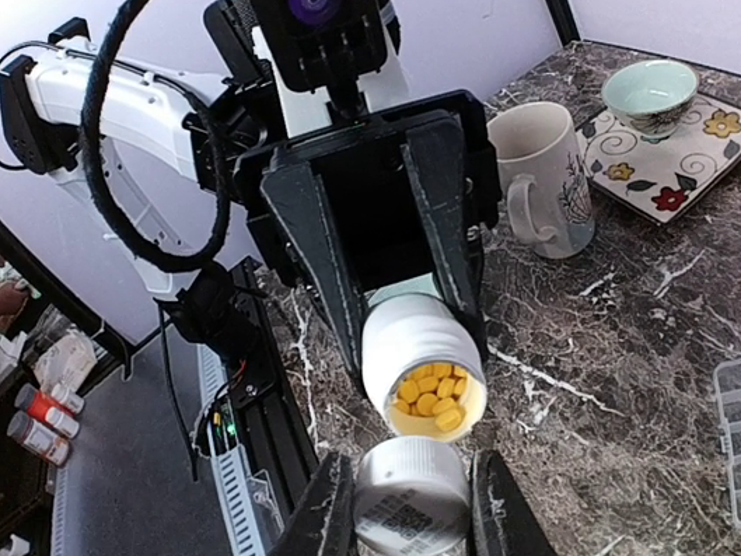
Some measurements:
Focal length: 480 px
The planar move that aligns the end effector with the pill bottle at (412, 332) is 0 mm to the right and 22 mm up.
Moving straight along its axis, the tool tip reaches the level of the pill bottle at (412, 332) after 23 mm.
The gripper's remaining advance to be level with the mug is 328 mm.
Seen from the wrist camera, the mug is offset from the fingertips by 118 mm to the right.
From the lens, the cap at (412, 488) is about 84 mm away.
